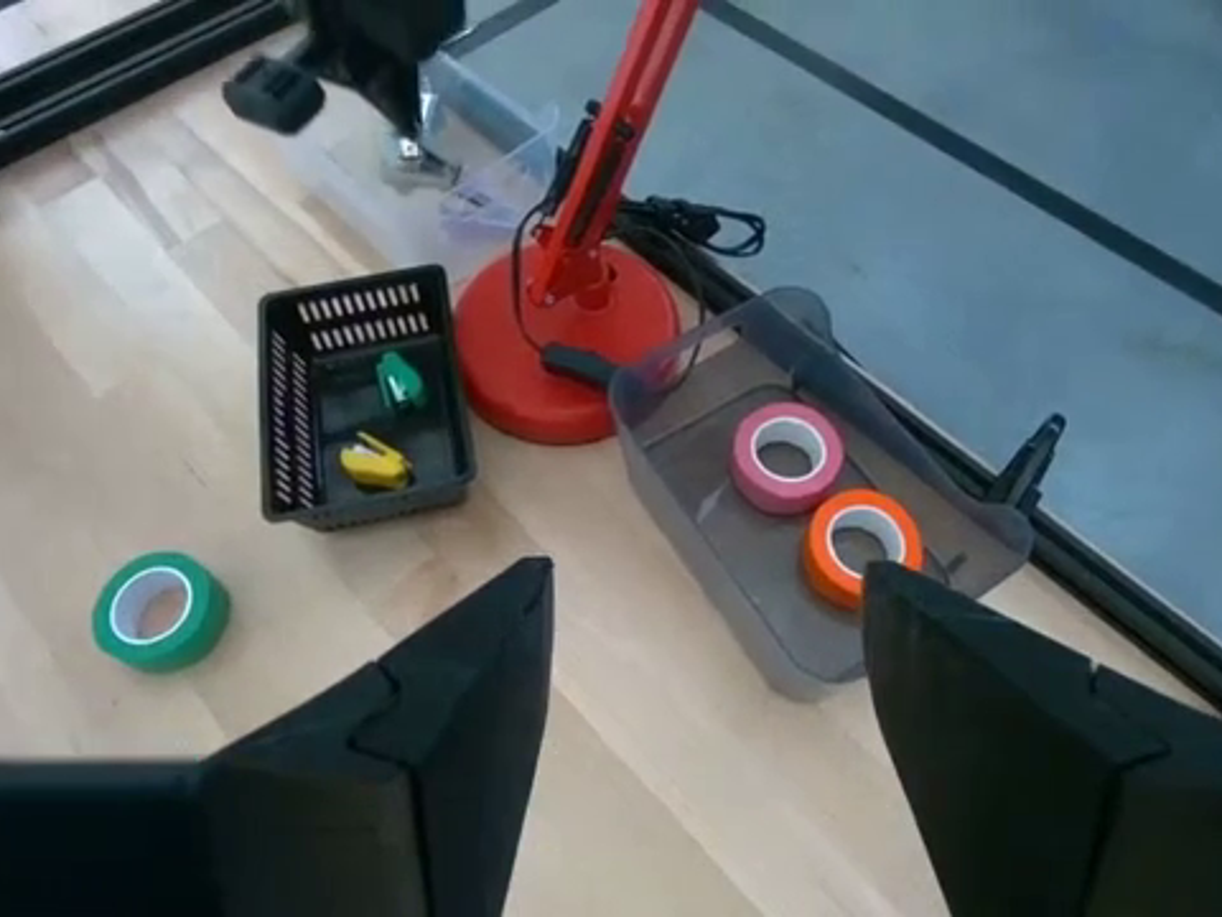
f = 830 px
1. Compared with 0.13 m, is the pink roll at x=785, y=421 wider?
nope
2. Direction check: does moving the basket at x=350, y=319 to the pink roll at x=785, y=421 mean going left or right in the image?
right
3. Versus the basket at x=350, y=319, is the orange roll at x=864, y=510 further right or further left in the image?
right
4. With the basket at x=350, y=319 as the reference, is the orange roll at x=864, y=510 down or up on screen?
down
